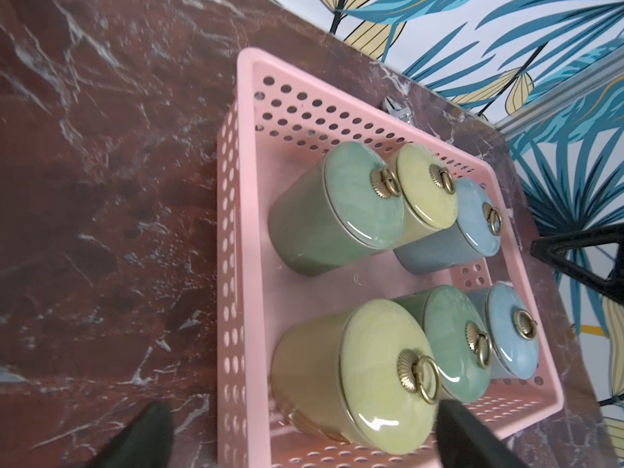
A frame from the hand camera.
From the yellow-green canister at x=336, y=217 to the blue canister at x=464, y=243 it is 16.5 cm.
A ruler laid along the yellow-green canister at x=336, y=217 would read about 10.8 cm.
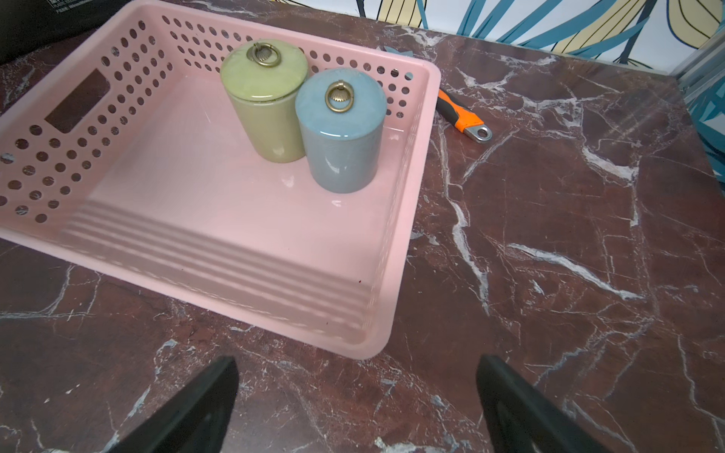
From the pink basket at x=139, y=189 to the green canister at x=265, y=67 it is 19.1 cm.
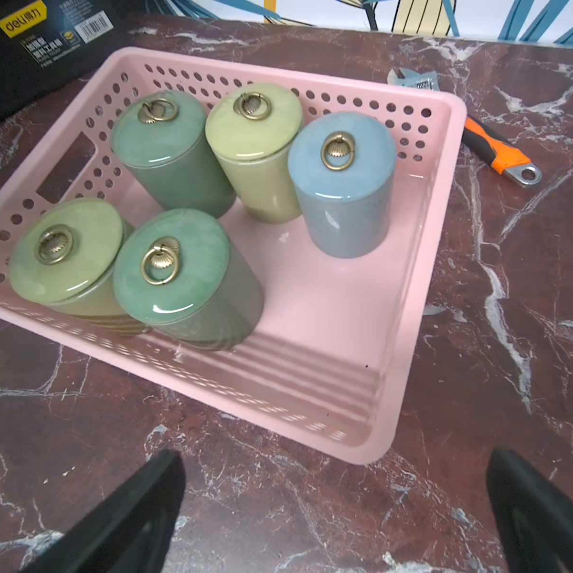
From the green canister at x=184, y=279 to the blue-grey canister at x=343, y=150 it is 13.2 cm.
